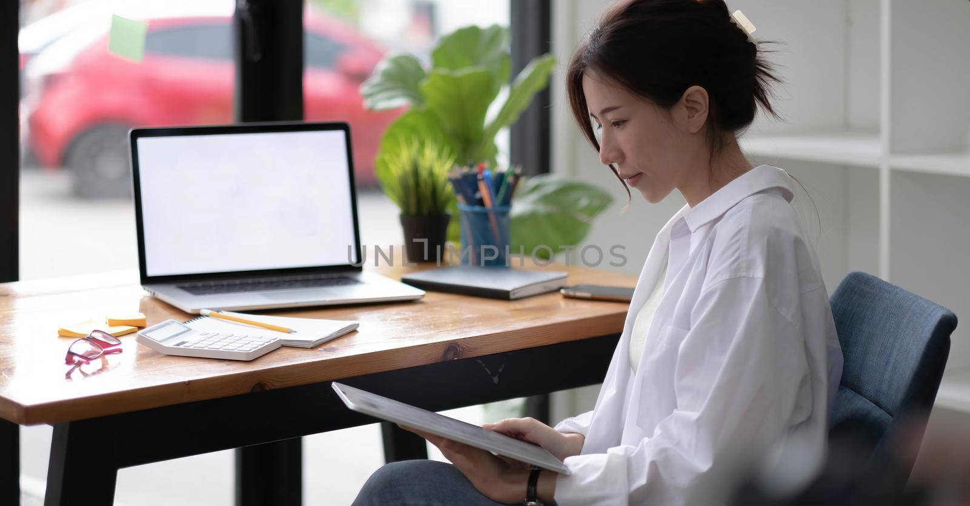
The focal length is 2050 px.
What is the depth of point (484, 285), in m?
3.15
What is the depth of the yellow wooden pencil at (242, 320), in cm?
289.3
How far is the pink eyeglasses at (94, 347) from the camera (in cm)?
276.5
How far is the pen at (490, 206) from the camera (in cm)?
325.6
